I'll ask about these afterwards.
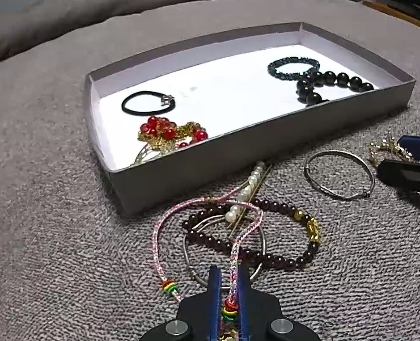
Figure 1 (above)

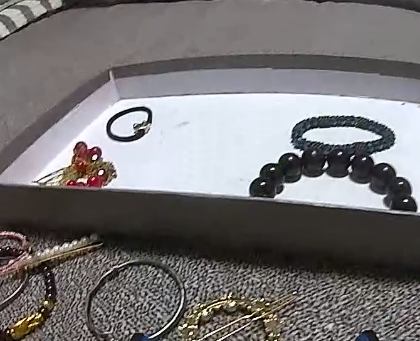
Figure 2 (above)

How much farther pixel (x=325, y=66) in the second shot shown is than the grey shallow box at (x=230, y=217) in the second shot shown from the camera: 13.4cm.
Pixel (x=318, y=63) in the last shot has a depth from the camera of 29.8cm.
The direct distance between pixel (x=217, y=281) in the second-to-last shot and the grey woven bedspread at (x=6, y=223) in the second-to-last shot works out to 17.1cm.
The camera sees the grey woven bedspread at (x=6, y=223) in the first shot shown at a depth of 16.6cm.
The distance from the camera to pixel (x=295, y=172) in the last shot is 21.6cm.
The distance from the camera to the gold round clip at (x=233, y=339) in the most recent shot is 13.6cm.
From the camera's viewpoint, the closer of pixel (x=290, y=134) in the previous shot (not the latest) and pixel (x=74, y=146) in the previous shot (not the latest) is pixel (x=290, y=134) in the previous shot (not the latest).
